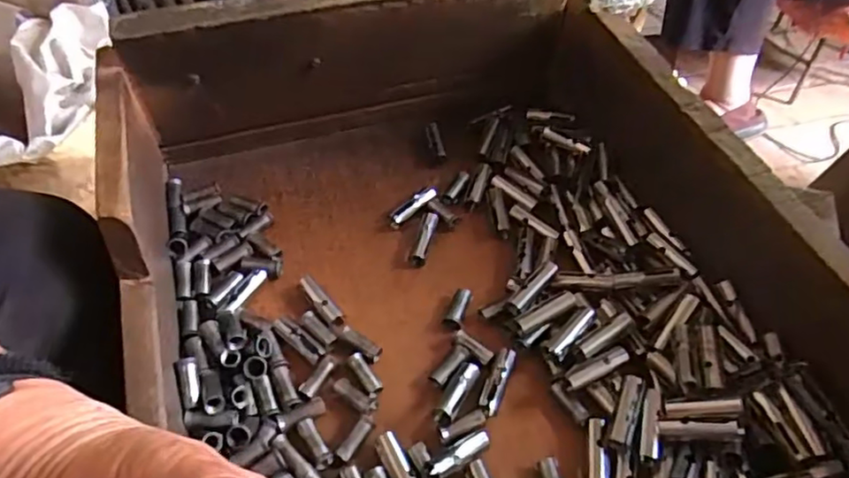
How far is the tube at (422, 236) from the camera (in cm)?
39.7
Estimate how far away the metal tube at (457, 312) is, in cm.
37.0
